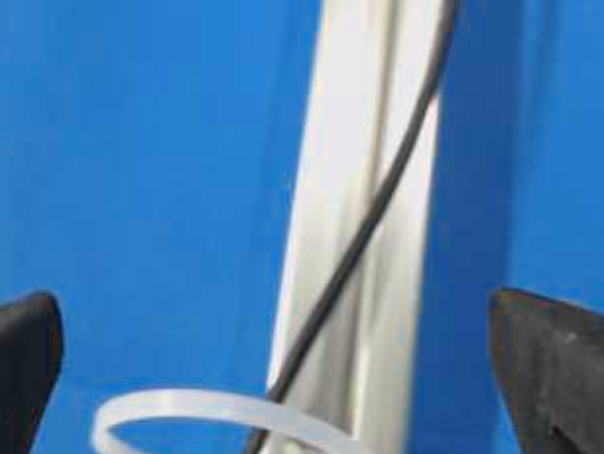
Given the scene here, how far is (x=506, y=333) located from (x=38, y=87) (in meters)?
0.201

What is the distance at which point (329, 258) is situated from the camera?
0.274 metres

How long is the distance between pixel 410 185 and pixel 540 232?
0.153 ft

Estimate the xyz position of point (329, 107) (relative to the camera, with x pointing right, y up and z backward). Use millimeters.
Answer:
(6, 27, -291)

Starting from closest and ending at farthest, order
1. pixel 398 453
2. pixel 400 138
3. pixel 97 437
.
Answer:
1. pixel 97 437
2. pixel 398 453
3. pixel 400 138

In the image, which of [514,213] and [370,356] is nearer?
[370,356]

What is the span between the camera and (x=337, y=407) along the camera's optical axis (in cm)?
25.8

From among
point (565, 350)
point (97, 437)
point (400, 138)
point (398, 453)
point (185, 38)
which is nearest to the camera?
point (565, 350)

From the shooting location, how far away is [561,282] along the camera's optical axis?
305 mm

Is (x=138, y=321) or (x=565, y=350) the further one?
(x=138, y=321)

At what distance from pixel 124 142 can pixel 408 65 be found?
7.3 cm

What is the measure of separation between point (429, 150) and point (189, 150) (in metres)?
0.065

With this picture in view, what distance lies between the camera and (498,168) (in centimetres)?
31.9

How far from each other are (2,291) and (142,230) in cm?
3.6

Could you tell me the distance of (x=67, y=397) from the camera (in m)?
0.287

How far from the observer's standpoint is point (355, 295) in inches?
10.69

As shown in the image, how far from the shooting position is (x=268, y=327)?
0.296 metres

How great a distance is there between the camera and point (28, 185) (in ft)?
1.022

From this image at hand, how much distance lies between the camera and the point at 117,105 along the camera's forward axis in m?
0.323

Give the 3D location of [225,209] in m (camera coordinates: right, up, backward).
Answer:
(-0.019, 0.004, -0.310)

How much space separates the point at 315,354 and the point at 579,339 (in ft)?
0.460

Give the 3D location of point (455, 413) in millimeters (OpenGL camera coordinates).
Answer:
(35, -42, -288)
